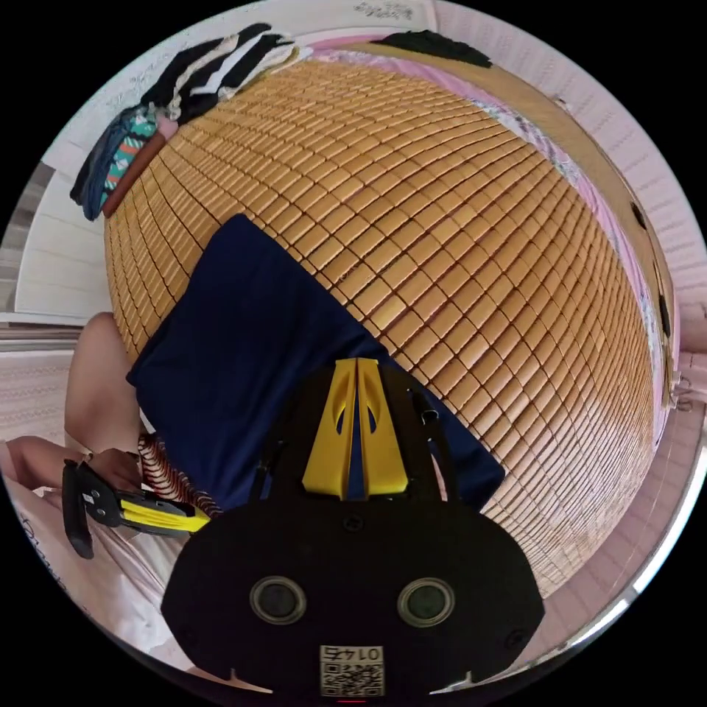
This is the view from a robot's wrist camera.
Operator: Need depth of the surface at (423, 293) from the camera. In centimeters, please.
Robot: approximately 18.2 centimetres
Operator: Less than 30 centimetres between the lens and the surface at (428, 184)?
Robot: yes
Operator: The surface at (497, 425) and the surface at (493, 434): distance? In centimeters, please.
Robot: approximately 1.1 centimetres
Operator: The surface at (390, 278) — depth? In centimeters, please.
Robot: approximately 18.3 centimetres
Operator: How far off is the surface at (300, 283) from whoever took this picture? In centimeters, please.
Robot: approximately 17.8 centimetres
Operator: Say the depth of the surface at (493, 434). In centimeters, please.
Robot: approximately 18.0 centimetres
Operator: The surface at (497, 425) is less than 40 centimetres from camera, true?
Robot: yes
